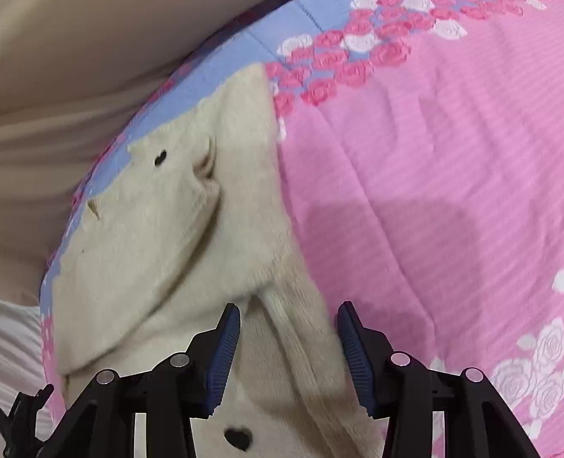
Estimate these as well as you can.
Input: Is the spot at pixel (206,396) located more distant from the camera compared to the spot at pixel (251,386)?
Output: Nope
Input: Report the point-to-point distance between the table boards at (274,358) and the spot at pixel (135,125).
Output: I don't see the table boards anywhere in the frame.
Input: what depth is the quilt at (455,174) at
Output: 11.0 cm
